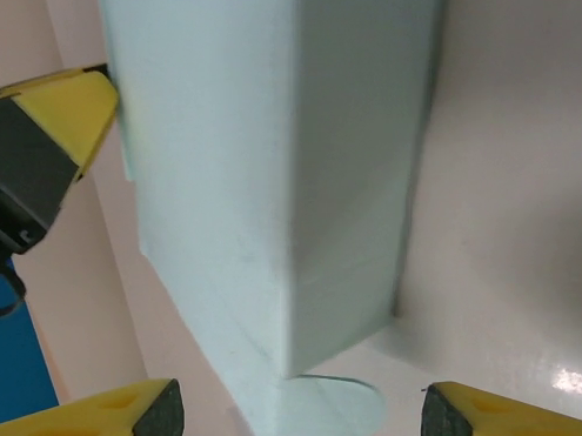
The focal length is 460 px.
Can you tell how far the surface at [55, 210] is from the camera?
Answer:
Approximately 20.3 centimeters.
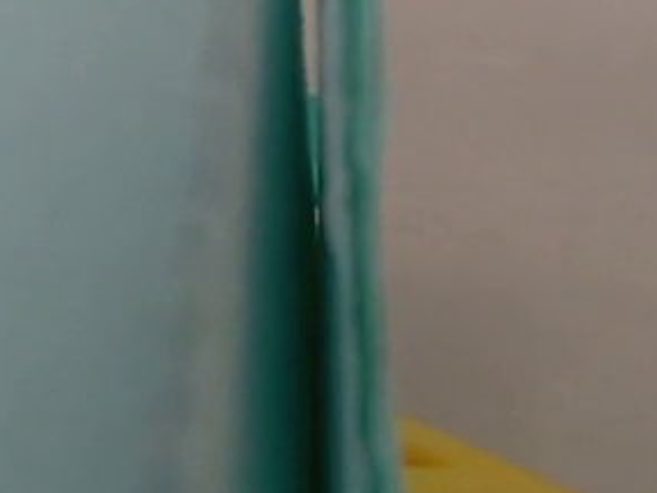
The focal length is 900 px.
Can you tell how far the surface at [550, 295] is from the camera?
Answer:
Approximately 12.9 centimeters.
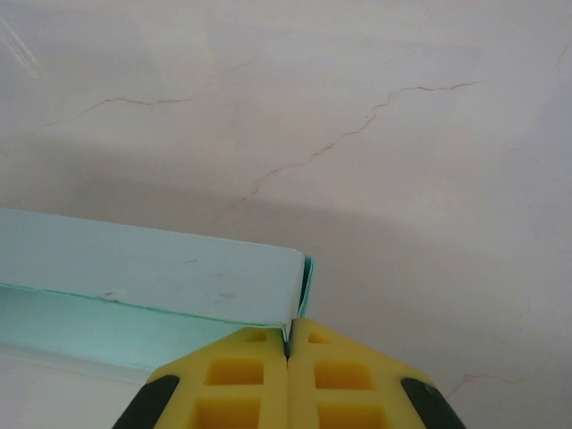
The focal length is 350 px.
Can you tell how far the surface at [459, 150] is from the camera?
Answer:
Approximately 24.9 centimeters.
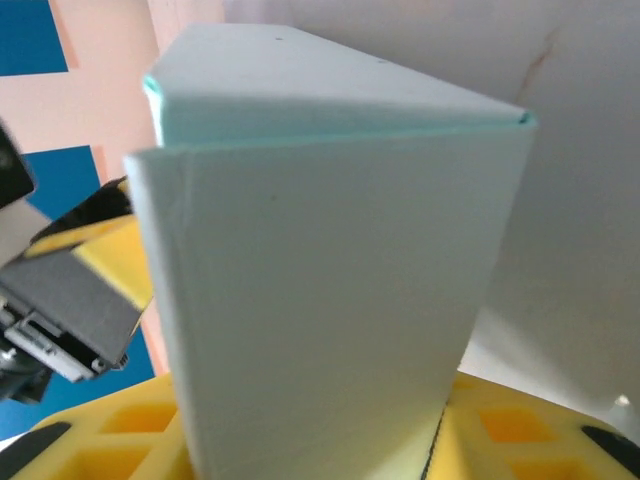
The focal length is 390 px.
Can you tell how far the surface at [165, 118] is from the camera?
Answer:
Approximately 4.1 centimeters.
